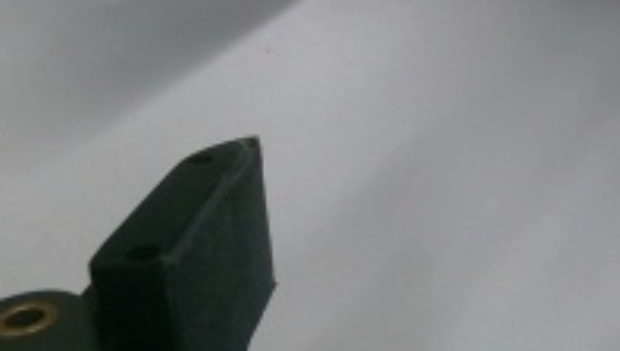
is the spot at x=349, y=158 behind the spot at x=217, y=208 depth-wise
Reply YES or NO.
YES
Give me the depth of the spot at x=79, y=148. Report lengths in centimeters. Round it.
About 17 cm.
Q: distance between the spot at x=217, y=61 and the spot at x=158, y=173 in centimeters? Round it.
approx 4 cm
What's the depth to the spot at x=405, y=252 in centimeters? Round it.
That's 17 cm.
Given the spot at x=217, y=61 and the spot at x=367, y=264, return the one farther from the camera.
The spot at x=217, y=61 is more distant.
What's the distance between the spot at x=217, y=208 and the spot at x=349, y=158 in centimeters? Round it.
It comes to 9 cm.
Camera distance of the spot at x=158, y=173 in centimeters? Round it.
Maybe 17 cm.
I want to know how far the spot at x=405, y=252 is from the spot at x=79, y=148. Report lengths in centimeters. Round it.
They're about 8 cm apart.
